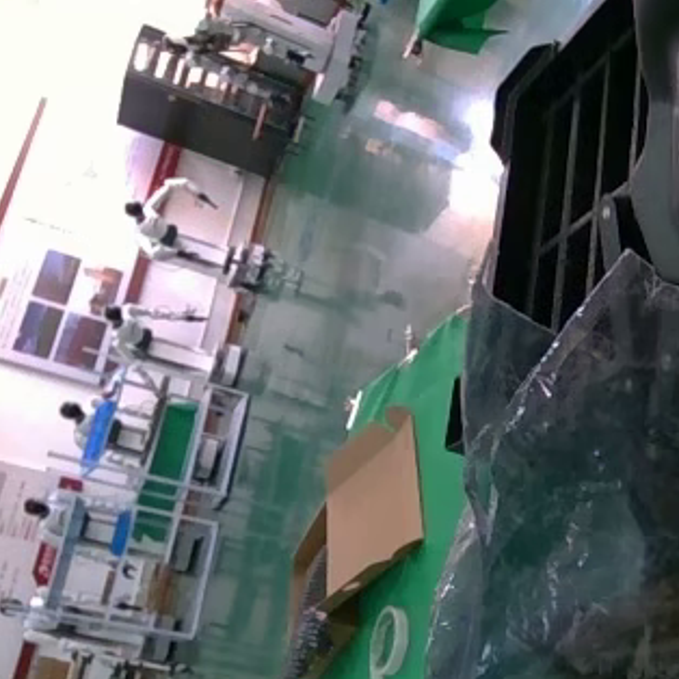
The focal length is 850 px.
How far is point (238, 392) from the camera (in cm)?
700.7
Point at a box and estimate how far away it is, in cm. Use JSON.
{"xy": [366, 524], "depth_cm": 119.0}
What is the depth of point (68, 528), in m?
6.234
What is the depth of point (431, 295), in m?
3.711
